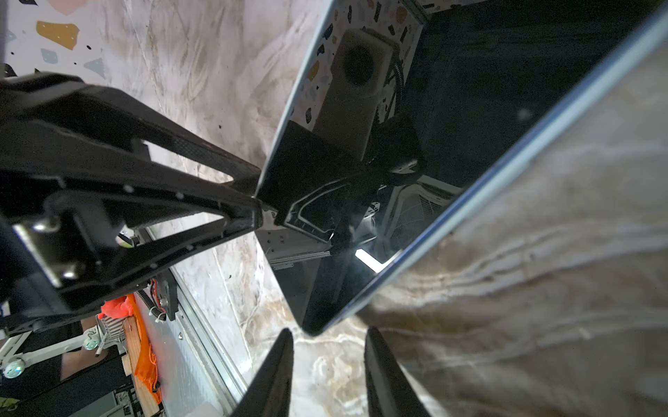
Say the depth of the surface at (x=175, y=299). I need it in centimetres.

32.4

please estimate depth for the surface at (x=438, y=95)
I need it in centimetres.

6.9

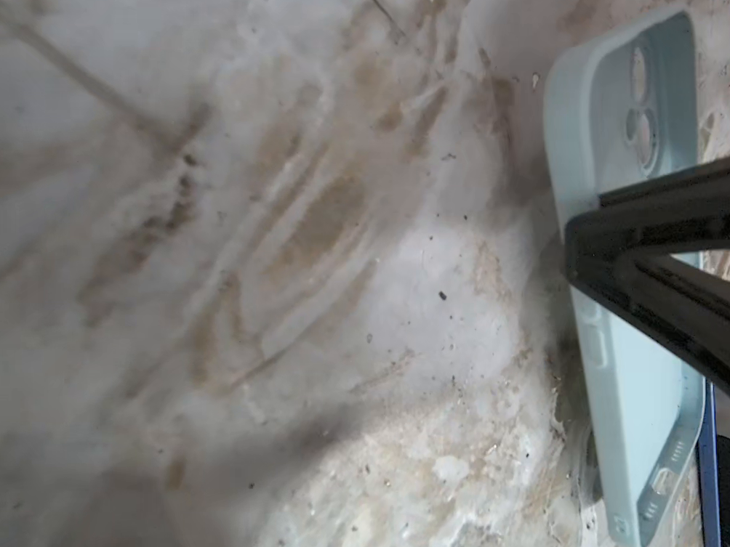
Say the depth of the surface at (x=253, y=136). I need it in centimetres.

10.4

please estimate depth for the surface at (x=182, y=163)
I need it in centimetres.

9.9

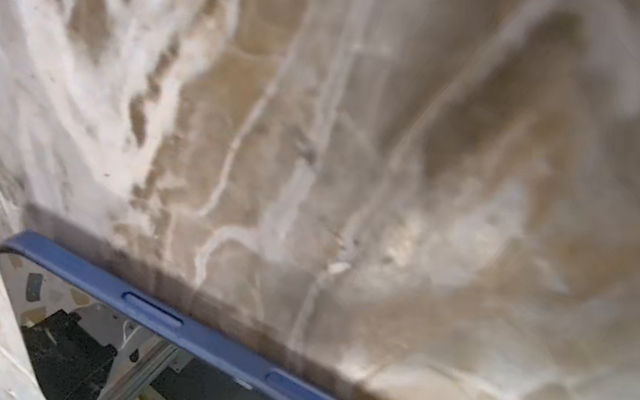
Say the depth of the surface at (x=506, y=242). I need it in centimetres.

7.2

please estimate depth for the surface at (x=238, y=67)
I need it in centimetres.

8.5

